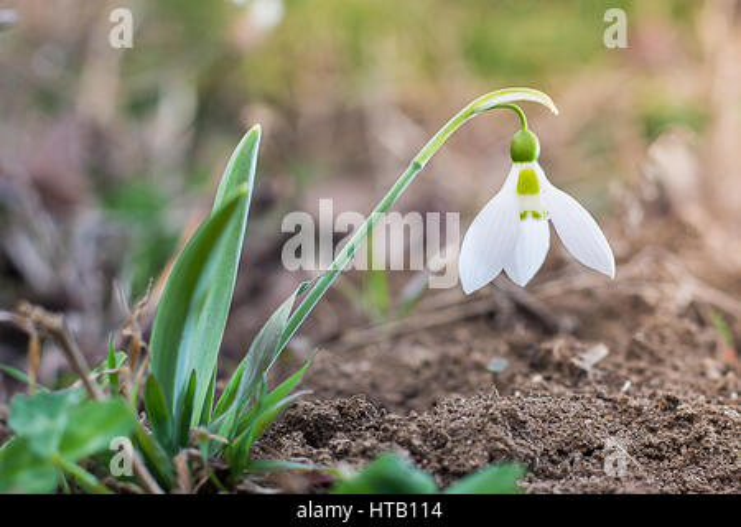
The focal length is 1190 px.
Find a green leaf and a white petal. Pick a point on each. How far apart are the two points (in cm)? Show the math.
Green leaf: pixel (203, 289), depth ≈ 24.9 cm
White petal: pixel (489, 241), depth ≈ 27.3 cm
Offset across the image ≈ 6.3 cm
Depth offset = 27.3 − 24.9 = 2.4 cm
Straight-line distance = √(offset across the image² + depth offset²) = √(6.3² + 2.4²) = 6.7 cm
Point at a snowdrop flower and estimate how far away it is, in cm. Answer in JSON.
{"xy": [527, 226], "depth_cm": 27.5}
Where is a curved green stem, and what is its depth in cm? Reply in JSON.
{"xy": [402, 183], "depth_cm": 26.6}
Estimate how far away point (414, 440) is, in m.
0.265
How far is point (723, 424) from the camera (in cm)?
28.3
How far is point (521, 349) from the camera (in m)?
0.351
